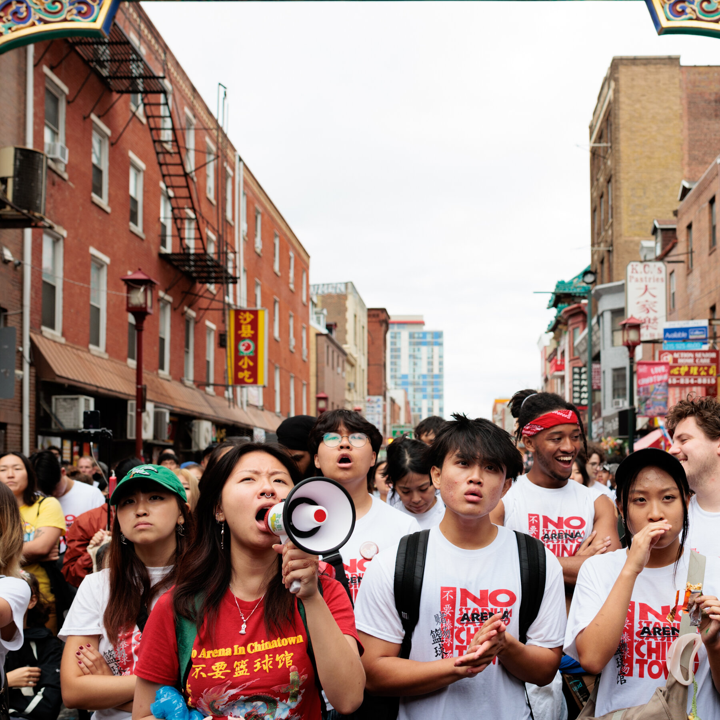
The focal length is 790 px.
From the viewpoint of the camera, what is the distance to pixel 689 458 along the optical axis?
400cm

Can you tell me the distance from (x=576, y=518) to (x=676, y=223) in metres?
31.6

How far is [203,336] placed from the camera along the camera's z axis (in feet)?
81.9

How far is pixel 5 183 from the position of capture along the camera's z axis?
476 inches

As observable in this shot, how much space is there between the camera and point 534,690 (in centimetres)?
385

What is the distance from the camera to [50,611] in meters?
5.57

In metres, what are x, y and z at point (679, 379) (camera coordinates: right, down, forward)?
(8.25, 0.50, 20.31)

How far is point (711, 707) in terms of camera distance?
124 inches

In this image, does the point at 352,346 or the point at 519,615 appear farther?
the point at 352,346

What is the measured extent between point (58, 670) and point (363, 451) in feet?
7.54

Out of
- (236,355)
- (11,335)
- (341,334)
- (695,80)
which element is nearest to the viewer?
(11,335)

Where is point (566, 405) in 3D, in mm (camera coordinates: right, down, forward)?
(1319, 292, 5020)

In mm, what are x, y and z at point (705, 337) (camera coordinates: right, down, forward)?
(9078, -595, 20688)

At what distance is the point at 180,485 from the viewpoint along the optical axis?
398cm

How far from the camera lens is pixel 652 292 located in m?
28.9

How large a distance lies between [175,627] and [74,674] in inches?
42.6

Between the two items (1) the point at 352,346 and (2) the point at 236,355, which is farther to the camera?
(1) the point at 352,346

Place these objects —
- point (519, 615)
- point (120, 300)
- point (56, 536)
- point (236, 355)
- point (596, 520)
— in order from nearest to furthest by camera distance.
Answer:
1. point (519, 615)
2. point (596, 520)
3. point (56, 536)
4. point (120, 300)
5. point (236, 355)

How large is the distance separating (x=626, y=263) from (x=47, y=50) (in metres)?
32.7

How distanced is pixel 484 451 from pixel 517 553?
0.45 metres

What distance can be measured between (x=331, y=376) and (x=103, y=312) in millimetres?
35047

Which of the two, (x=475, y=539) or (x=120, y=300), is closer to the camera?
(x=475, y=539)

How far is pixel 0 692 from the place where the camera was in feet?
12.1
